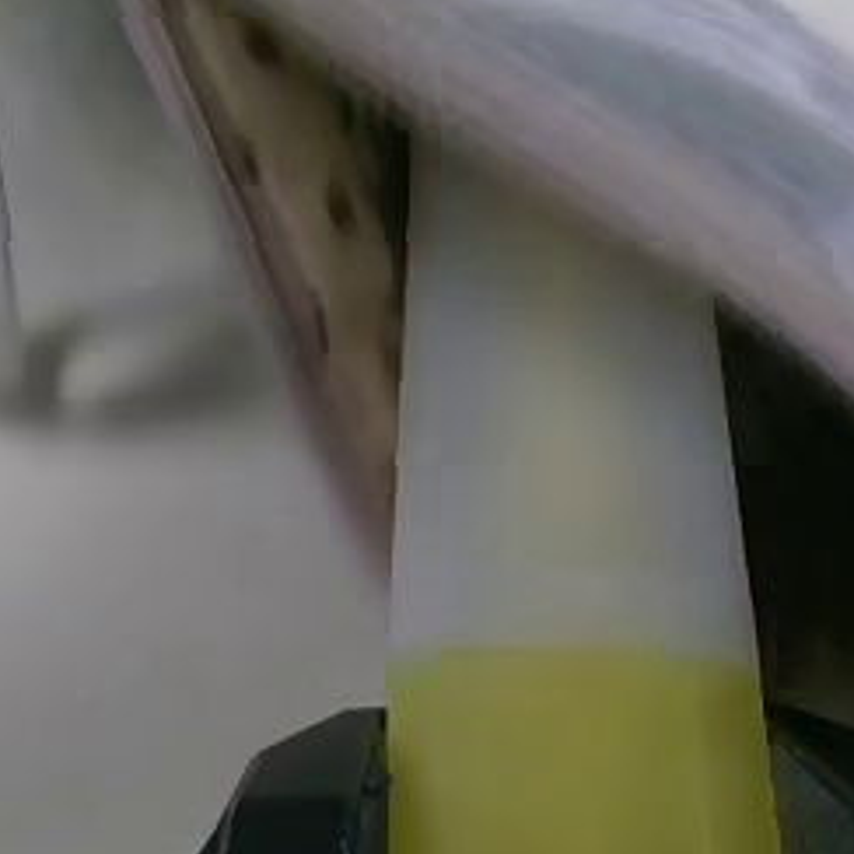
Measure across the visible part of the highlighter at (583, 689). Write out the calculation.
Physical size: about 2.4 cm
Edge pixels: (390, 689), (761, 689)
Size in the image = 761 - 390 = 371 px
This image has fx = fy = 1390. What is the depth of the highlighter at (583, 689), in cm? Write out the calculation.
Depth = focal length * physical size / size in the image = 1390 * 2.4 / 371 = 9.0 cm
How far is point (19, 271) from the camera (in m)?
0.163
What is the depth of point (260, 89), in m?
0.103
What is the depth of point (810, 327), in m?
0.096
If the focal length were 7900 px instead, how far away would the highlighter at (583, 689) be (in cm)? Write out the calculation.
Depth = focal length * physical size / size in the image = 7900 * 2.4 / 371 = 51.1 cm
